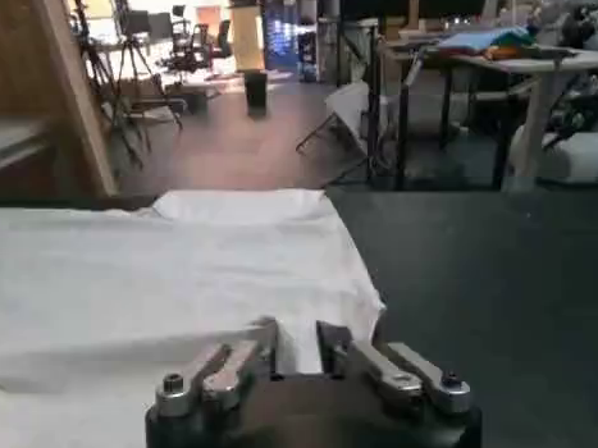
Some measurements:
The depth at point (x=231, y=263) is 36 cm.
Going straight from point (x=270, y=274) to point (x=324, y=155) covers 316 cm.
The nearer to the camera, of point (x=332, y=126) and point (x=355, y=163), is point (x=355, y=163).
